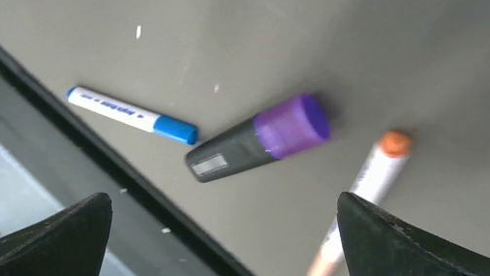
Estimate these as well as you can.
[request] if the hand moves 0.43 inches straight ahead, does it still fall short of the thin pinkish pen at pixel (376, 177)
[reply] Yes.
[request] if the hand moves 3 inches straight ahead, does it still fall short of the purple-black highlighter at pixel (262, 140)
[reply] No.
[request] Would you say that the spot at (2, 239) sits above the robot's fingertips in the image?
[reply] No.
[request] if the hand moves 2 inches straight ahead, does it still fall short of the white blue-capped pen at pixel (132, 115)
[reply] Yes.
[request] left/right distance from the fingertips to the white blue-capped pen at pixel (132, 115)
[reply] 2.6 inches to the left.
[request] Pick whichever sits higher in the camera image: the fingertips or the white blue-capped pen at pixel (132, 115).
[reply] The white blue-capped pen at pixel (132, 115).
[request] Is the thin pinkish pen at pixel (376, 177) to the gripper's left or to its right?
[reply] Right.
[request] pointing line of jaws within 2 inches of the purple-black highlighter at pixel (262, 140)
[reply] Yes.
